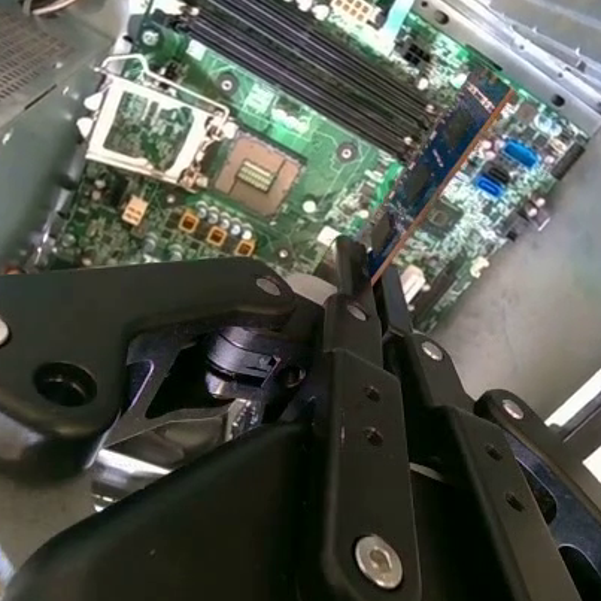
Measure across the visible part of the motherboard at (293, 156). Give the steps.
True size ≈ 24.7 cm
Edge pixels: (106, 80), (505, 242)
Size in the image = √((505 − 106)² + (242 − 80)²) = 431 px
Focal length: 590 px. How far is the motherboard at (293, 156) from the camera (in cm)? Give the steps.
Depth = focal length × true size / size in the image = 590 × 24.7 / 431 = 33.8 cm
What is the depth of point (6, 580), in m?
0.06
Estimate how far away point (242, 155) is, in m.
0.33
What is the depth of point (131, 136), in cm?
32.3
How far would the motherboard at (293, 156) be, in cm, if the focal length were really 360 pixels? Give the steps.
Depth = focal length × true size / size in the image = 360 × 24.7 / 431 = 20.6 cm
